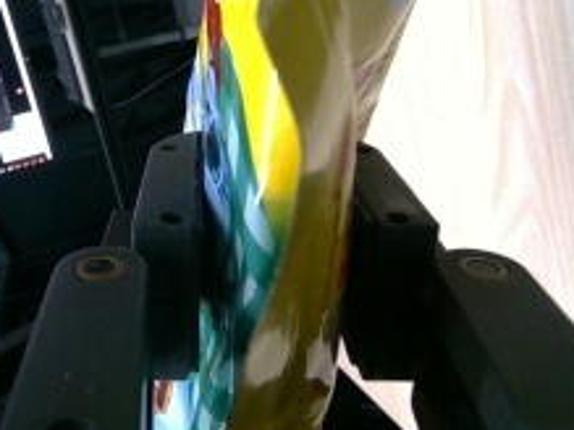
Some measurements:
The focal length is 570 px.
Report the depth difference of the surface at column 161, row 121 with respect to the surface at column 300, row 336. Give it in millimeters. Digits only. 1995
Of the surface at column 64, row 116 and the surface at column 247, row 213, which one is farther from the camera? surface at column 64, row 116
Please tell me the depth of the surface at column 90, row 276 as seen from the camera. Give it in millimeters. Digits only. 71
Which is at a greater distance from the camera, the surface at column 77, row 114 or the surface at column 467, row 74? surface at column 77, row 114
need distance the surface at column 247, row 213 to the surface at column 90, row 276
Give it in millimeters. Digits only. 22
